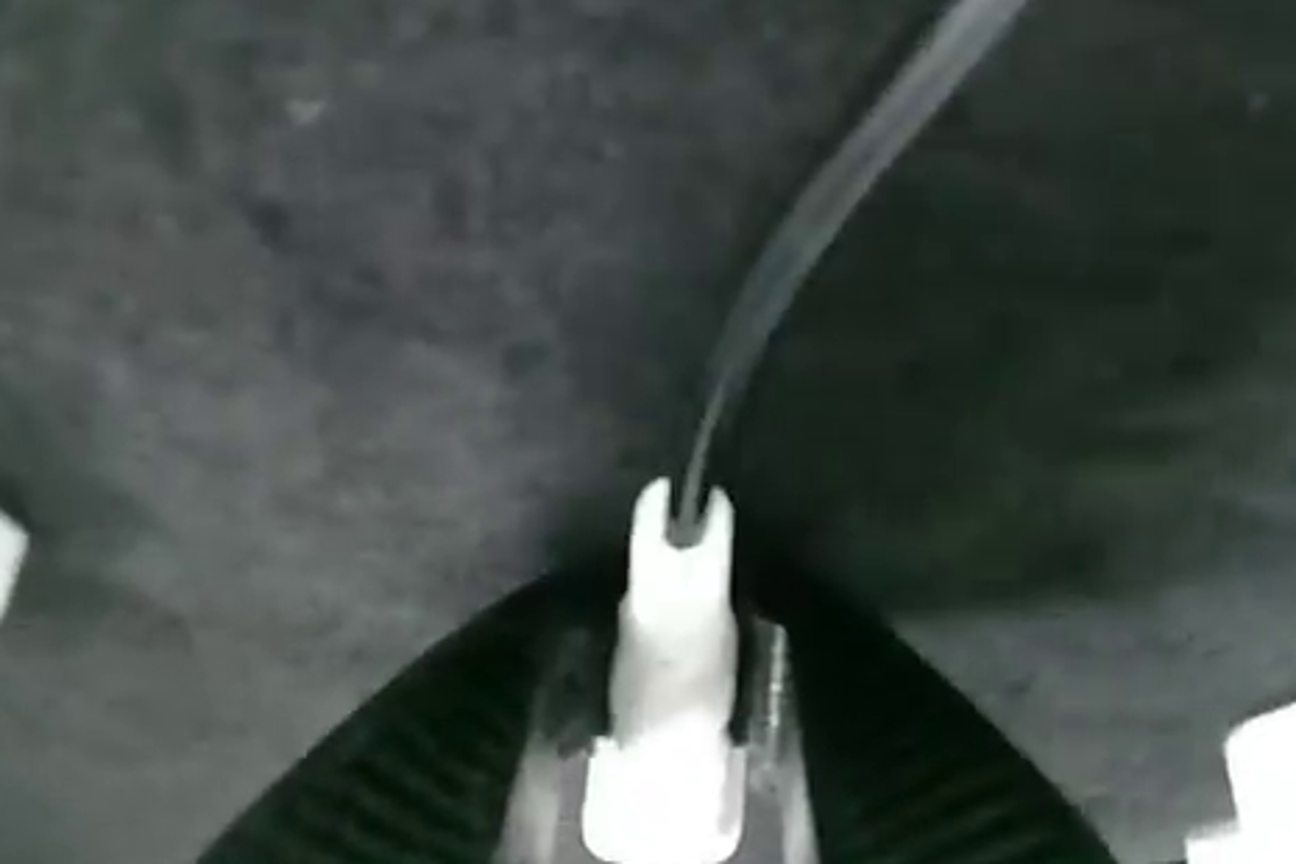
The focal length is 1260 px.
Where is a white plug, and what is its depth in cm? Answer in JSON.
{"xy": [670, 739], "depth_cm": 11.4}
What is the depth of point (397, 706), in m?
0.103
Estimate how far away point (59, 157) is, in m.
0.077
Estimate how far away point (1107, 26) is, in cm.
6.7
